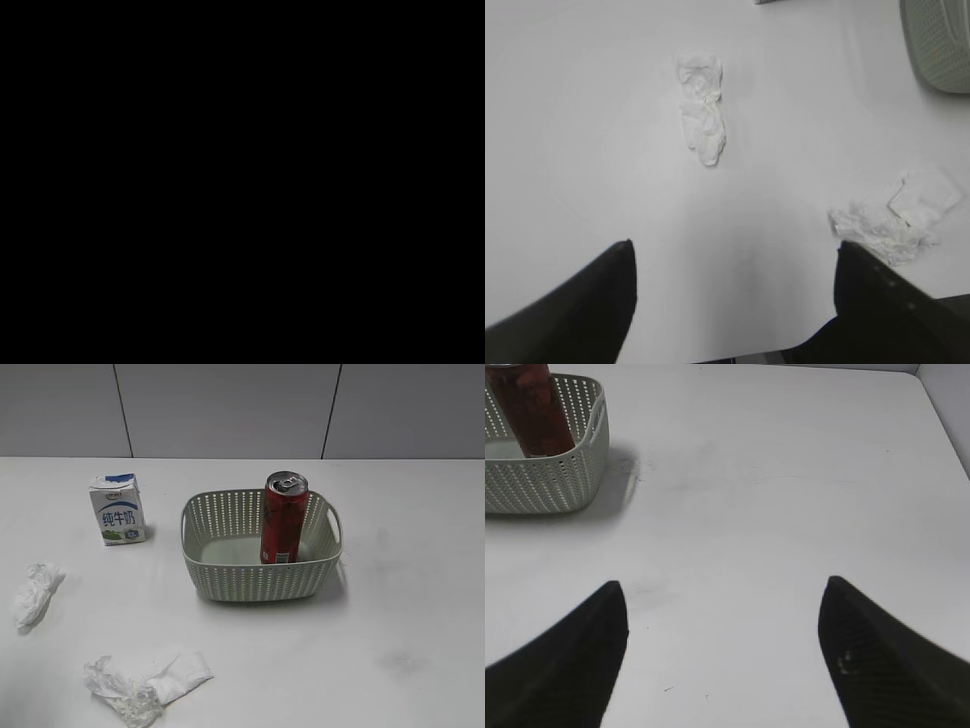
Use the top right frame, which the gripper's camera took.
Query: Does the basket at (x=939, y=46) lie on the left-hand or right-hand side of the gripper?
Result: right
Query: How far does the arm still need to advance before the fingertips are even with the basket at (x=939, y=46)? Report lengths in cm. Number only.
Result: 22.5
